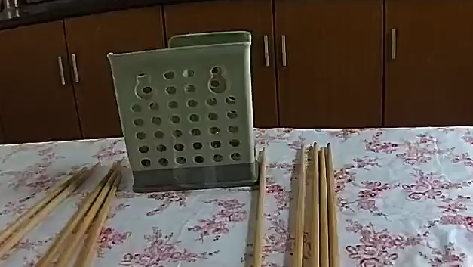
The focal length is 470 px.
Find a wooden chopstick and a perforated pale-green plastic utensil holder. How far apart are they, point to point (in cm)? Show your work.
Wooden chopstick: pixel (257, 244), depth ≈ 35.1 cm
Perforated pale-green plastic utensil holder: pixel (185, 94), depth ≈ 41.2 cm
Gap in the image plane ≈ 14.2 cm
Depth gap = 41.2 - 35.1 = 6.1 cm
Straight-line distance = √(gap in the image plane² + depth gap²) = √(14.2² + 6.1²) = 15.5 cm
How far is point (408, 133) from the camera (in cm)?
56.9
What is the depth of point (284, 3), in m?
1.474
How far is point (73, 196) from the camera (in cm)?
44.2
